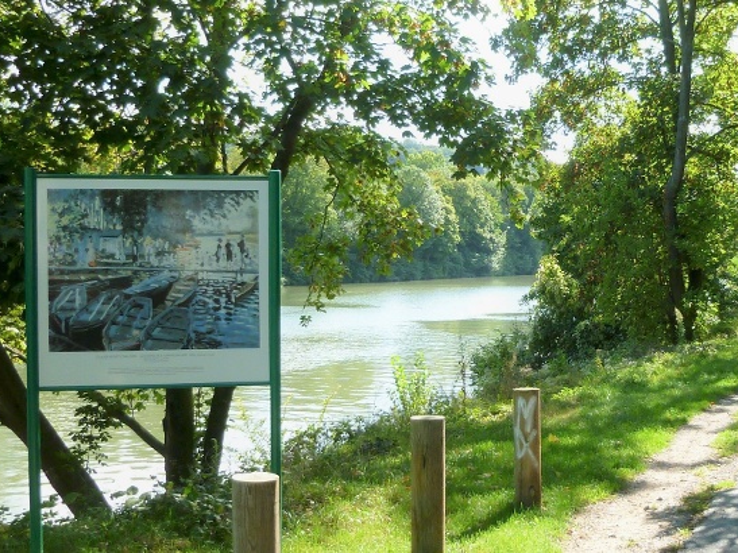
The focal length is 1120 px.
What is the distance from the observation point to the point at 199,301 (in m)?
6.53

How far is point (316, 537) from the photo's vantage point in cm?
747

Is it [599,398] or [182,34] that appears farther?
[599,398]

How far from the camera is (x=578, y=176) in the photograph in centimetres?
2476

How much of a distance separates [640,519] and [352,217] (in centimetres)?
832

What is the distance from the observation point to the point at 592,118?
24121 mm

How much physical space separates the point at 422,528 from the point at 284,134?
706cm

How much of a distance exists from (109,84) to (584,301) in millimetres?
18131

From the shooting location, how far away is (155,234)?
21.3 ft

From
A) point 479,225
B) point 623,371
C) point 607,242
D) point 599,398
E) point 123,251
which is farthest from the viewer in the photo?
point 479,225

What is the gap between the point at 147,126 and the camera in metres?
9.70

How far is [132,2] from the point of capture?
35.4ft

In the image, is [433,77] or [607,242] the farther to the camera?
[607,242]

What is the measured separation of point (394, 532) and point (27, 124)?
4.96 meters

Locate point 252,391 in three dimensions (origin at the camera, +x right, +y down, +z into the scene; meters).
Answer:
(-2.22, 2.23, 22.01)

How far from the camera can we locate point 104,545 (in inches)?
305

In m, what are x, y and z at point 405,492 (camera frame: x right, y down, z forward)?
(0.29, 1.70, 8.82)

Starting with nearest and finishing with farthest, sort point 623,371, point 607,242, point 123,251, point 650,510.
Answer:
point 123,251
point 650,510
point 623,371
point 607,242

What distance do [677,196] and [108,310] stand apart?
17.4 meters

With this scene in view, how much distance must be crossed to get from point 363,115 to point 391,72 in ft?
1.78

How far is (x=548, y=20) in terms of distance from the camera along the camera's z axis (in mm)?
22037

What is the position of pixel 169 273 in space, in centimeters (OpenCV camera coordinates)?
(-113, -2, 658)

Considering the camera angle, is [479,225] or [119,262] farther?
[479,225]
